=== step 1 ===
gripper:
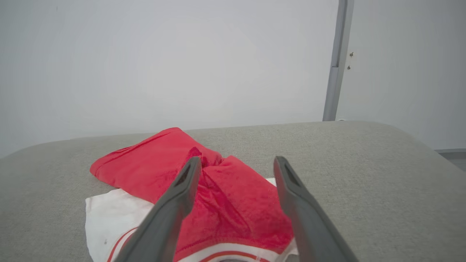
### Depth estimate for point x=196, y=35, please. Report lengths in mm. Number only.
491

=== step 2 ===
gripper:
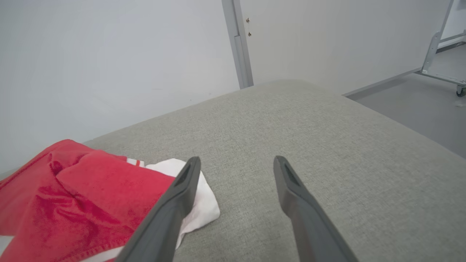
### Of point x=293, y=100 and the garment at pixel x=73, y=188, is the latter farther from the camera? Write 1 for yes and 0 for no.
0

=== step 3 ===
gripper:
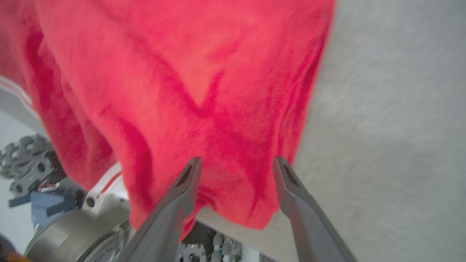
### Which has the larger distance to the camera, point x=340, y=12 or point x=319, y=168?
point x=319, y=168

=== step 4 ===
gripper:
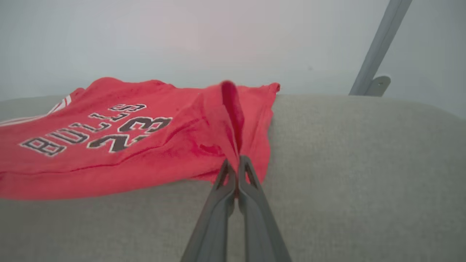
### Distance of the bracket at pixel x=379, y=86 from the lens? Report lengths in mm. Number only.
459

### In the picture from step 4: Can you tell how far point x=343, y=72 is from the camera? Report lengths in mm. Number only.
417

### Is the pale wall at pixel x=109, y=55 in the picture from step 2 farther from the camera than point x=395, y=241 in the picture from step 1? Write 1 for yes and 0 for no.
1

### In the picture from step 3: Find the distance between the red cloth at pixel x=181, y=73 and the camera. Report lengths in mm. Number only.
143

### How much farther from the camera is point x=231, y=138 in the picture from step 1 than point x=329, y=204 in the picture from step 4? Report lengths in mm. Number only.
199

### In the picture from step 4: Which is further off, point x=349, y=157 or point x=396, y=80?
point x=396, y=80

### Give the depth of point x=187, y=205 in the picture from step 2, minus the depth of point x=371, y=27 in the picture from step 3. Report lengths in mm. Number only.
-34

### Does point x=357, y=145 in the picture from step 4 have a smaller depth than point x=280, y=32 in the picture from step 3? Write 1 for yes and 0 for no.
0

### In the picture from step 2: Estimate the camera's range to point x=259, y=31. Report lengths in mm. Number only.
581

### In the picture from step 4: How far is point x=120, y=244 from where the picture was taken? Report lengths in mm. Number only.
181

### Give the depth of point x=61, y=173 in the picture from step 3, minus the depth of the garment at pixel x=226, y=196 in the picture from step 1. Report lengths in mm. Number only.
140

